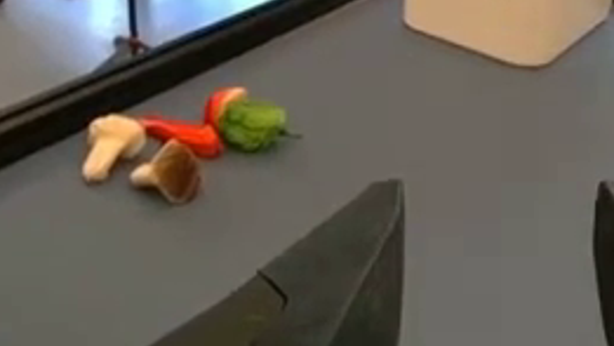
Roughly how much farther back than the spot at pixel (417, 300) is the spot at pixel (50, 142)?
Answer:
90mm
Roughly how much farther back than the spot at pixel (497, 198) is the spot at pixel (168, 8)?
Answer:
2353mm
Roughly how much farther back than the spot at pixel (165, 307) is the spot at pixel (485, 57)?
Answer:
225mm
Quick one: depth of the spot at pixel (29, 255)?
Answer:
347mm
Now find how far the spot at pixel (50, 142) is from the spot at pixel (485, 57).
Answer:
300mm
